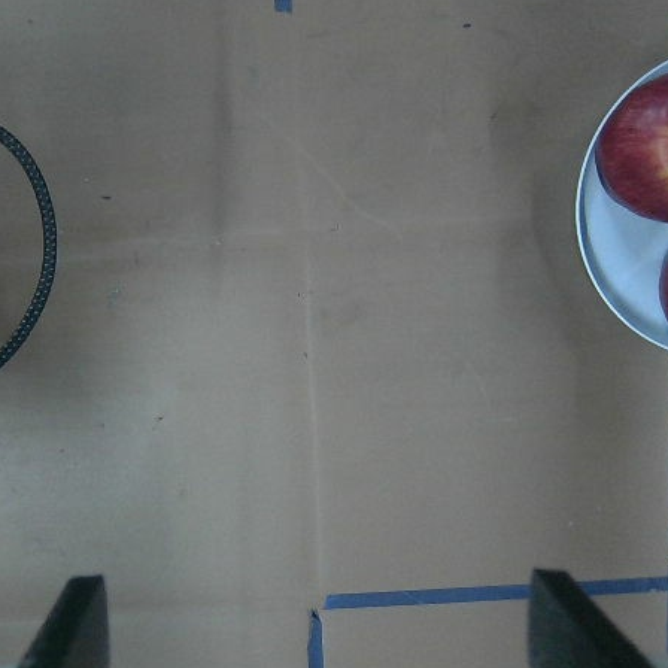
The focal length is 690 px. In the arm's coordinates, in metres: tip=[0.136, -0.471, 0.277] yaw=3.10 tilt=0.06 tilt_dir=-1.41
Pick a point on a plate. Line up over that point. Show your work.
Plate: pixel (625, 246)
Going straight down, the gripper lands at: (288, 409)
Offset right in the image ≈ 0.203 m
Offset up in the image ≈ 0.098 m
Image right, in the arm's axes = (cos(yaw), sin(yaw)) = (cos(3.10), sin(3.10)) = (-0.999, 0.042)
Image up, in the arm's axes = (-sin(yaw), cos(yaw)) = (-0.042, -0.999)
Move = offset right × image right + offset up × image up = 0.203 × (-0.999, 0.042) + 0.098 × (-0.042, -0.999) = (-0.207, -0.089) m
Goal = tip + move = (0.136, -0.471) + (-0.207, -0.089) = (-0.071, -0.560) m
Length of the move = √((-0.207)² + (-0.089)²) = 0.225 m
Lined up to begin with (within 0.02 m)? 0.225 ≥ 0.02, so no
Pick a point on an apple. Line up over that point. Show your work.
Apple: pixel (665, 154)
Going straight down, the gripper lands at: (288, 409)
Offset right in the image ≈ 0.191 m
Offset up in the image ≈ 0.139 m
Image right, in the arm's axes = (cos(yaw), sin(yaw)) = (cos(3.10), sin(3.10)) = (-0.999, 0.042)
Image up, in the arm's axes = (-sin(yaw), cos(yaw)) = (-0.042, -0.999)
Move = offset right × image right + offset up × image up = 0.191 × (-0.999, 0.042) + 0.139 × (-0.042, -0.999) = (-0.197, -0.131) m
Goal = tip + move = (0.136, -0.471) + (-0.197, -0.131) = (-0.061, -0.602) m
Length of the move = √((-0.197)² + (-0.131)²) = 0.237 m
Lined up to begin with (within 0.02 m)? 0.237 ≥ 0.02, so no
